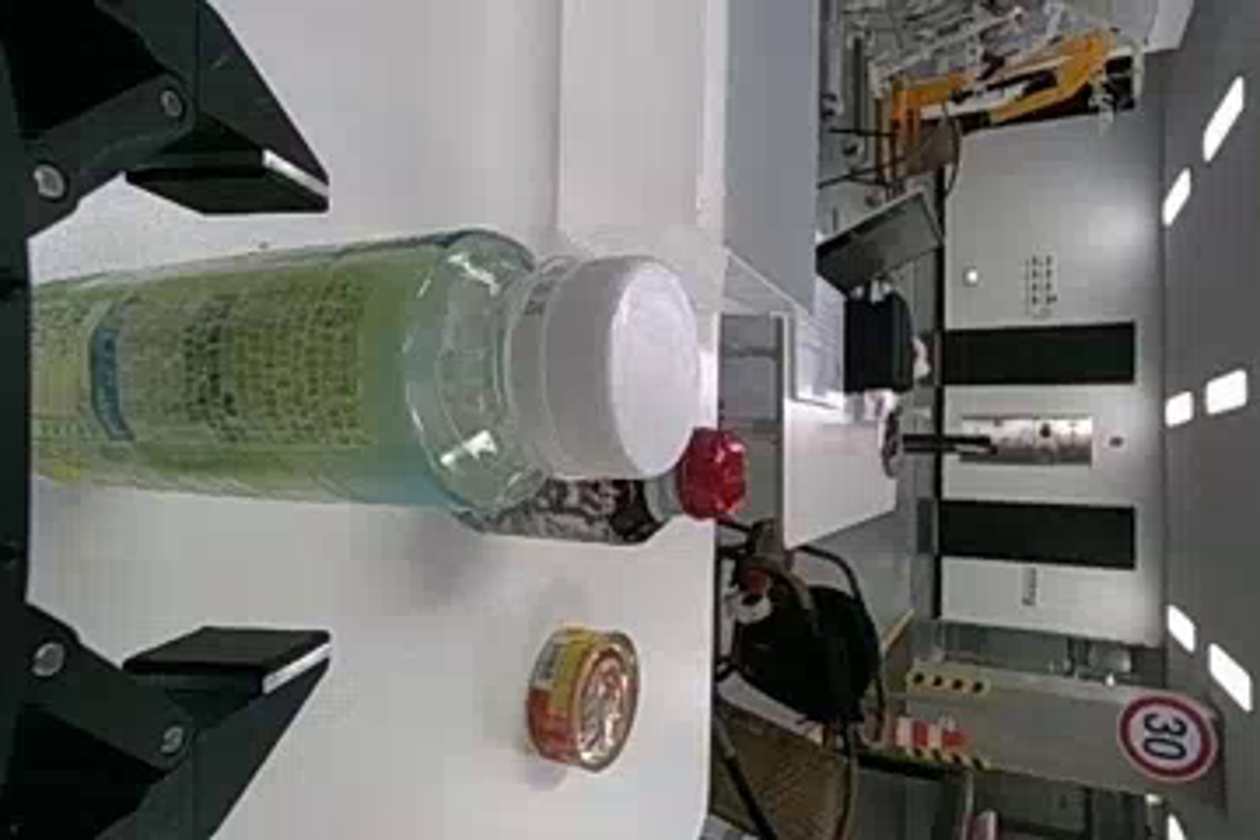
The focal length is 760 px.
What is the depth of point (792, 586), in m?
1.706
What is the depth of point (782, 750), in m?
1.622
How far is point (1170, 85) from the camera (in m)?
6.258
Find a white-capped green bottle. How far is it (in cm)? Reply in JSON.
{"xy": [264, 372], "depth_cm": 13.6}
